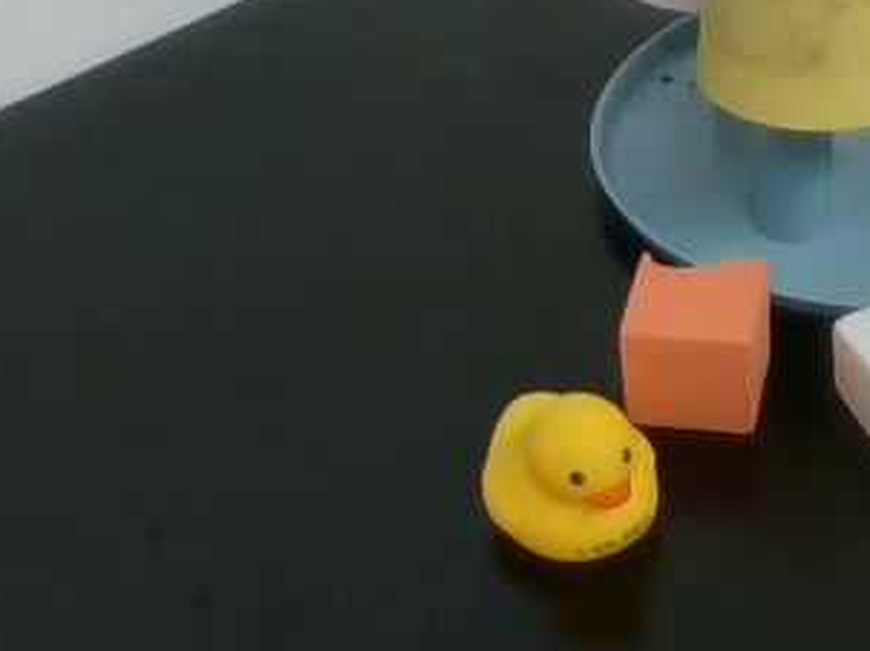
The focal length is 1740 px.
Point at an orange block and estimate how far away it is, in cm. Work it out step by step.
Location: (695, 324)
Edge pixels: (692, 426), (696, 268)
Apparent size = √((696 - 692)² + (426 - 268)²) = 158 px
Real size ≈ 4.4 cm
Distance = focal length × real size / apparent size = 1740 × 4.4 / 158 = 48.5 cm
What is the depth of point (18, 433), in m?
0.528
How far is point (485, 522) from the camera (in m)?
0.477
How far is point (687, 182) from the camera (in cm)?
57.3
